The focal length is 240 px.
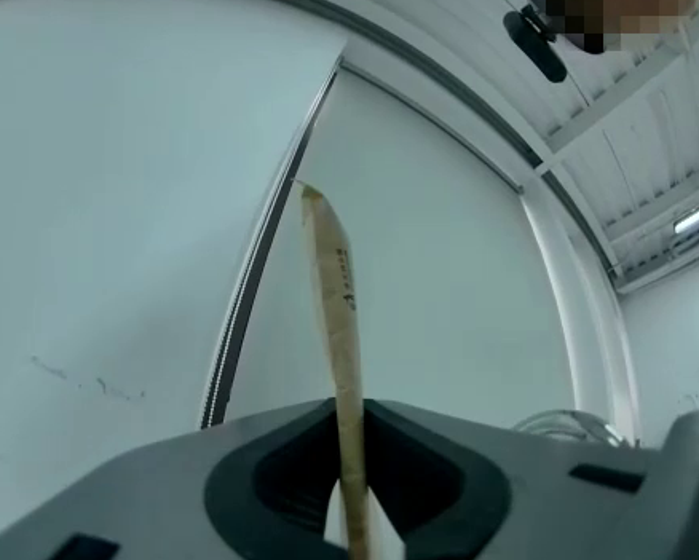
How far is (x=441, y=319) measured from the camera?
1.833 feet

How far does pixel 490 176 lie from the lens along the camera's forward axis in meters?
1.373

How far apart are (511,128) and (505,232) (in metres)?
1.046

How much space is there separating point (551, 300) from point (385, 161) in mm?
1152

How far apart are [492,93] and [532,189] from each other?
76.8cm

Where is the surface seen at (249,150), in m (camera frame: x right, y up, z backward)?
(-0.134, 0.175, -0.289)

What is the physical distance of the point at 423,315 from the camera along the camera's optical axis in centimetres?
53.6

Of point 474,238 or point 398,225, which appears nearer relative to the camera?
point 398,225

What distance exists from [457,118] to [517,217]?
27.96 inches

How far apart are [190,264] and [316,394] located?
10.35 inches

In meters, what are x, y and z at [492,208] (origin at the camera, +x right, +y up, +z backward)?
(0.730, 0.369, -1.104)

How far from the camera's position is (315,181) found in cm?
55.0

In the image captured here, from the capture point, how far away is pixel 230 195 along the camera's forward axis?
0.816 feet

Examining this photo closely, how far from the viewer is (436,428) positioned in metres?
0.073

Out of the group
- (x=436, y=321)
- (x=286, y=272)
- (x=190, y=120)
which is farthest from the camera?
(x=436, y=321)

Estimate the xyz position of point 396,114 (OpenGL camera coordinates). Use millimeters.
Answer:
(227, 802, -1019)

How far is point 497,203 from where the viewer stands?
46.46 inches

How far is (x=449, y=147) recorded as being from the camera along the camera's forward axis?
1176mm

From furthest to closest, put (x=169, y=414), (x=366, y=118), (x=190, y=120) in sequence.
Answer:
(x=366, y=118) > (x=190, y=120) > (x=169, y=414)

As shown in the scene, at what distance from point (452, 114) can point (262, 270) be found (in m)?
1.463

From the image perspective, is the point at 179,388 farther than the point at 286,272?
No

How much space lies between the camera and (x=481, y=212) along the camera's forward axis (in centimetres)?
98.3
